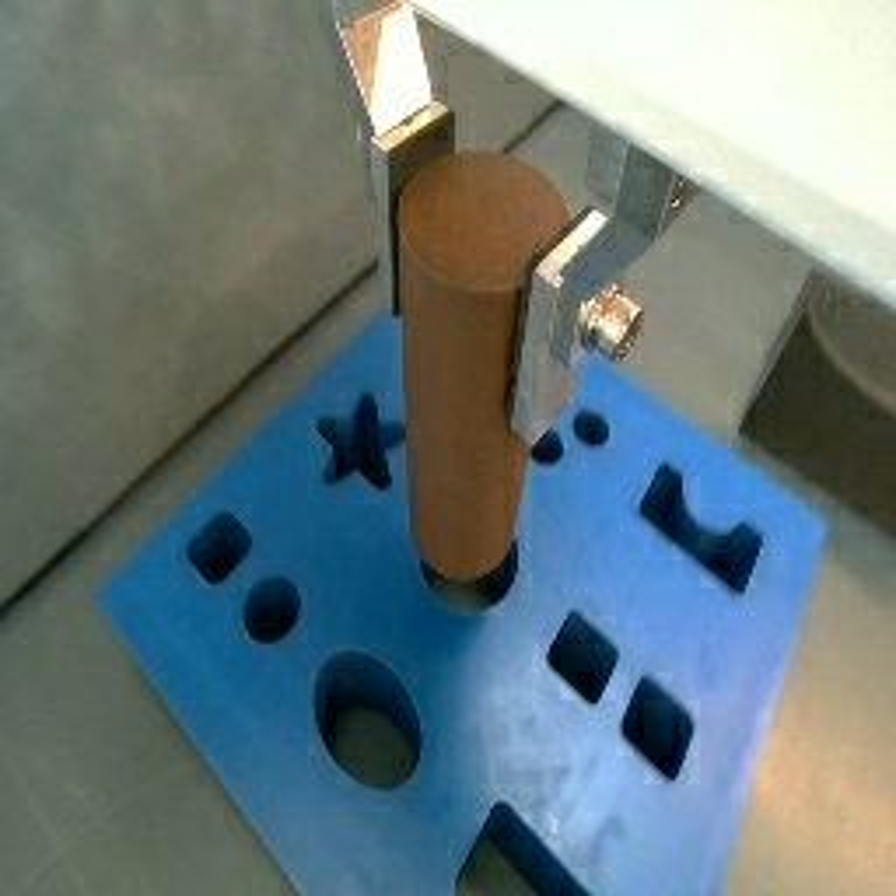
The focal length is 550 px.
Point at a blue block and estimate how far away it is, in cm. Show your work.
Pixel: (603, 722)
Opposite edges: (156, 538), (769, 723)
Apparent size = sqrt((769 - 156)^2 + (723 - 538)^2) = 640 px
Actual size: about 24.9 cm
Depth = focal length * actual size / apparent size = 550 * 24.9 / 640 = 21.4 cm
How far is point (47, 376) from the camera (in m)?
0.271
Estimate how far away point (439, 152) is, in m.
0.139
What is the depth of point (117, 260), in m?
0.291
